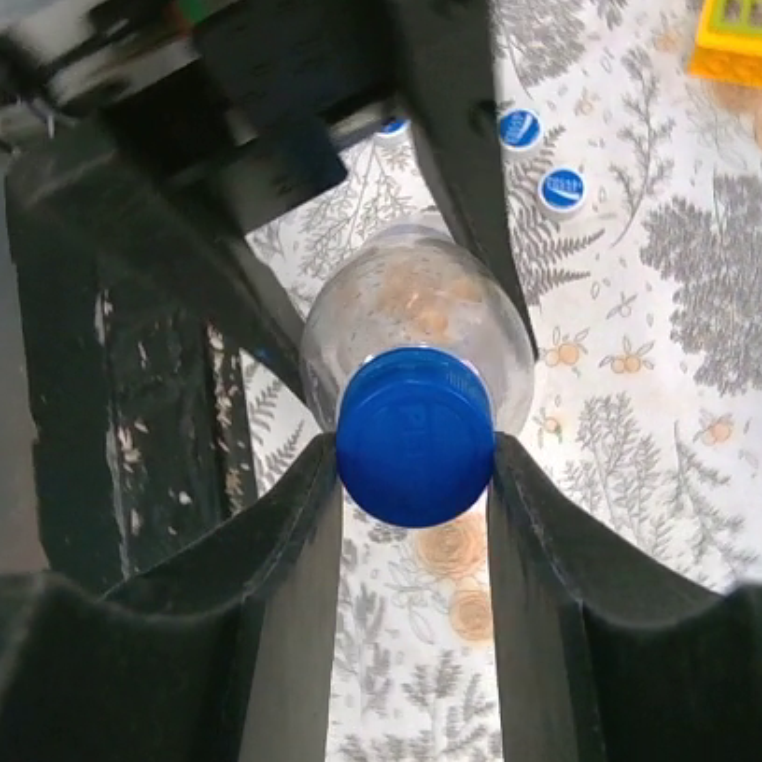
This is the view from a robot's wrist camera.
The depth at the blue cap seen at (x=415, y=441) is 0.132 meters.
From the end effector fingertips to the blue-and-white bottle cap seen at (x=561, y=189) it is 0.316 meters.
